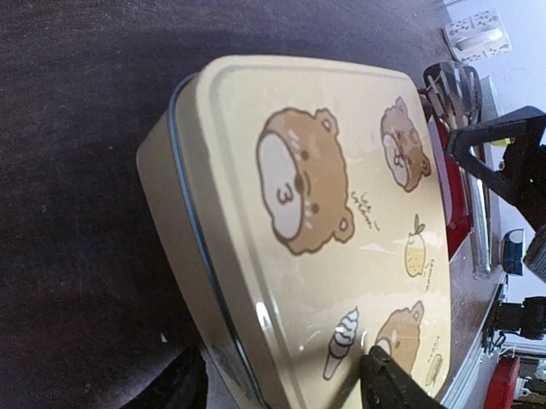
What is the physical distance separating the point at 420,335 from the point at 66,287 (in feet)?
0.51

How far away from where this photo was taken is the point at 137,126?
10.2 centimetres

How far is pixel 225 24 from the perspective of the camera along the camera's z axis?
129 millimetres

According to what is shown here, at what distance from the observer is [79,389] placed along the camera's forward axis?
0.08 meters

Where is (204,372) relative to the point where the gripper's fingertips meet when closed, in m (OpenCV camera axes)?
(-0.030, 0.007, 0.000)

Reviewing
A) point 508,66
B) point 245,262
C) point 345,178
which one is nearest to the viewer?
point 245,262

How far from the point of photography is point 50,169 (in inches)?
3.15

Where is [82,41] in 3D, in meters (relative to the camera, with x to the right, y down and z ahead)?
(-0.082, -0.071, 0.085)

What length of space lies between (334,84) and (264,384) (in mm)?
93

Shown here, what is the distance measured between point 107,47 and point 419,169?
0.478 ft

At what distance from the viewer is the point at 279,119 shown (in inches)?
2.65

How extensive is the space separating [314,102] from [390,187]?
1.77 inches

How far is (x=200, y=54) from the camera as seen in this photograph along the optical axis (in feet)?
0.39

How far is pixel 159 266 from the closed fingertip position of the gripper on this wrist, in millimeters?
59

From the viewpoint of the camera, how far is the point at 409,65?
270mm

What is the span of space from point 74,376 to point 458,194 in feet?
1.28

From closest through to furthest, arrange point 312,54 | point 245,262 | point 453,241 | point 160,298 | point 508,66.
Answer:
point 245,262, point 160,298, point 312,54, point 453,241, point 508,66

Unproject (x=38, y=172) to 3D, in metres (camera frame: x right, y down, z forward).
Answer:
(-0.087, -0.015, 0.077)

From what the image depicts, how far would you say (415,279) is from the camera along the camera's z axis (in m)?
0.12

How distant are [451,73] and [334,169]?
0.748 feet

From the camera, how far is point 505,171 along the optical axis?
147 mm

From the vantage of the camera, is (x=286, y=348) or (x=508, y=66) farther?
(x=508, y=66)

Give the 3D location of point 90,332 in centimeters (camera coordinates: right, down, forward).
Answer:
(-7.1, 4.5, 8.5)

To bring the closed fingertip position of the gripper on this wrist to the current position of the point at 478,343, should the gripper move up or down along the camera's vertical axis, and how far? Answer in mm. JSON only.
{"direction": "down", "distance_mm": 190}

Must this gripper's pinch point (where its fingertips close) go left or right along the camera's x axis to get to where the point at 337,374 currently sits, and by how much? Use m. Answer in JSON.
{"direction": "right", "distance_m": 0.017}

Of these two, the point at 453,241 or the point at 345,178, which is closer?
the point at 345,178

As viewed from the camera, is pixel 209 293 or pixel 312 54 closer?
pixel 209 293
